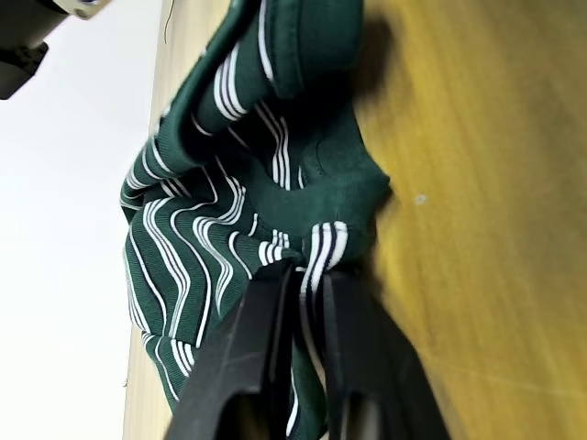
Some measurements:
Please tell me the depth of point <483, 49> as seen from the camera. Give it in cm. 7.1 centimeters
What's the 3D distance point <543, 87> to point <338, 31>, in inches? 1.9 inches
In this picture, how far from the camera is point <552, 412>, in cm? 5.4 centimeters
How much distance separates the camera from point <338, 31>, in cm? 7.2 centimeters
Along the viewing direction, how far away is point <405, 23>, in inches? 3.5 inches
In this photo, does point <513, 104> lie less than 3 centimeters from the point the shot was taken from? no
